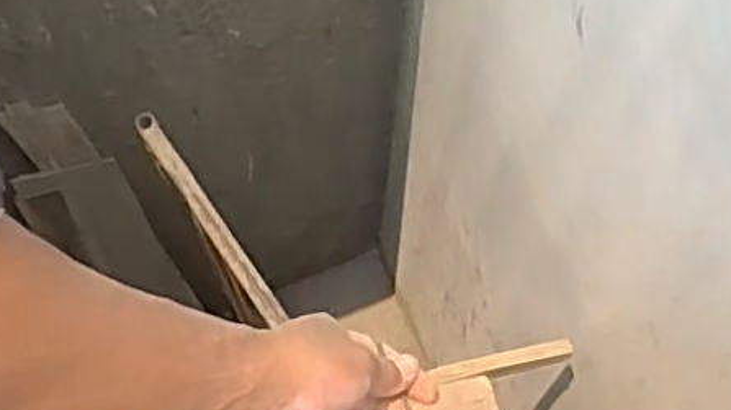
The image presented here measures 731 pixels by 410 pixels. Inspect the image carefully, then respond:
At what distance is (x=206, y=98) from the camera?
2418mm

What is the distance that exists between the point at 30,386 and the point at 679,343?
143.9 centimetres

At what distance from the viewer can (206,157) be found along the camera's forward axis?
268.2cm

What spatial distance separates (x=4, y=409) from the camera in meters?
0.353

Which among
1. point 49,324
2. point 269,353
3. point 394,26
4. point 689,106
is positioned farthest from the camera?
point 394,26

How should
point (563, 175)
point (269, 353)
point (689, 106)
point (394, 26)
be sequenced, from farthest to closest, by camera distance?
point (394, 26) > point (563, 175) > point (689, 106) > point (269, 353)

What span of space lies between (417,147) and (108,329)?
2.334 meters

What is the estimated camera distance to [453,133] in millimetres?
2522

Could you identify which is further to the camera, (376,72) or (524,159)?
(376,72)

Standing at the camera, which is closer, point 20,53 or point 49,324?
point 49,324

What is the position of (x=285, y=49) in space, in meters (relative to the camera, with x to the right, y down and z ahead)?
(-0.196, -0.373, 2.315)

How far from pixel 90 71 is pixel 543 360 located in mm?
1166

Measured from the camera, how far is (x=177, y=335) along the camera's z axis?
41.8 centimetres

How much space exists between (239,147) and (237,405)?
2269 mm

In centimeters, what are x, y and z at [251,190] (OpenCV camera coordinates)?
(-35.2, -4.4, 290.4)

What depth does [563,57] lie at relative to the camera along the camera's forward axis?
1672 mm

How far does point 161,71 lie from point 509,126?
0.822 metres

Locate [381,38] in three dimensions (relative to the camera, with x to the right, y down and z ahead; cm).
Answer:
(3.7, -40.9, 238.4)

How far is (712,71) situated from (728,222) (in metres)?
0.235

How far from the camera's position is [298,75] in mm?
2429

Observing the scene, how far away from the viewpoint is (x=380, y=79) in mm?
2555

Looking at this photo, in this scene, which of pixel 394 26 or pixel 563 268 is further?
pixel 394 26

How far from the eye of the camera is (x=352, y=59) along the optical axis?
2417mm
